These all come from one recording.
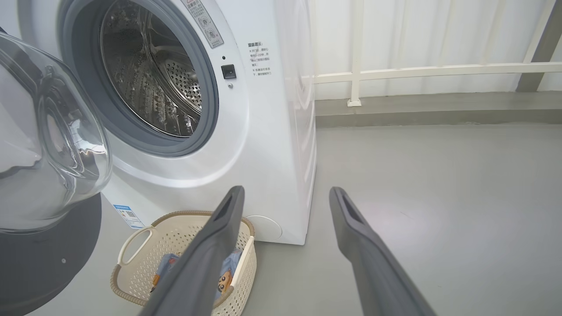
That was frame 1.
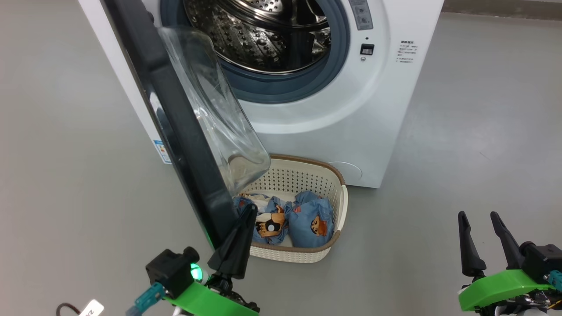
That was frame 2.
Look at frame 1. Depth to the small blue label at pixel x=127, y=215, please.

672mm

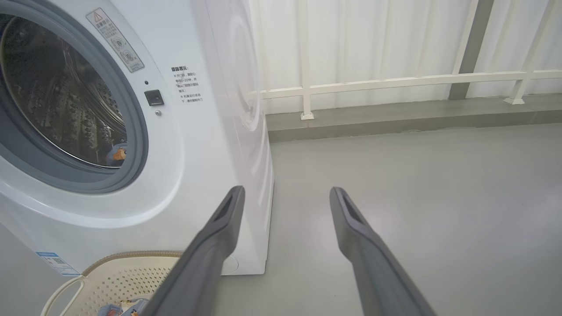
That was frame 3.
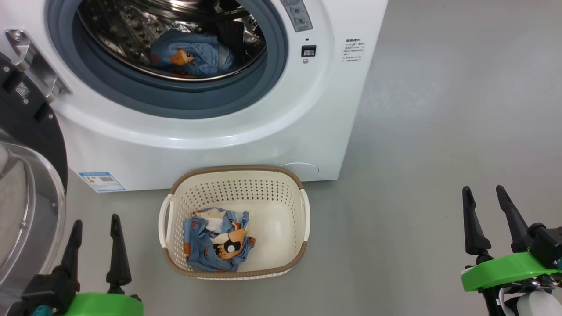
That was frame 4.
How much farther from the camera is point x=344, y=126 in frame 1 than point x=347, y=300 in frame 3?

676mm

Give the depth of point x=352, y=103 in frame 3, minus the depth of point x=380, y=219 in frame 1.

689mm

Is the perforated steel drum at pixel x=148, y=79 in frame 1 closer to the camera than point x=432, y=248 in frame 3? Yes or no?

No

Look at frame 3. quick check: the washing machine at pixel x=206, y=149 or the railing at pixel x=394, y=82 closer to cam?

The washing machine

